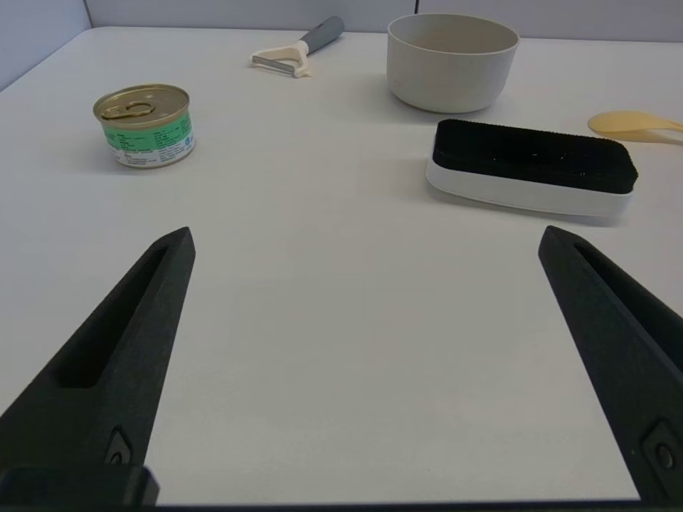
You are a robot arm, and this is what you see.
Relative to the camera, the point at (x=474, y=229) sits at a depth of 29.6 cm.
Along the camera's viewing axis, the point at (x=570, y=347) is 23.1 cm out.
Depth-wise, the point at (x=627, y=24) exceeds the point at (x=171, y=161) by 21.0 cm.
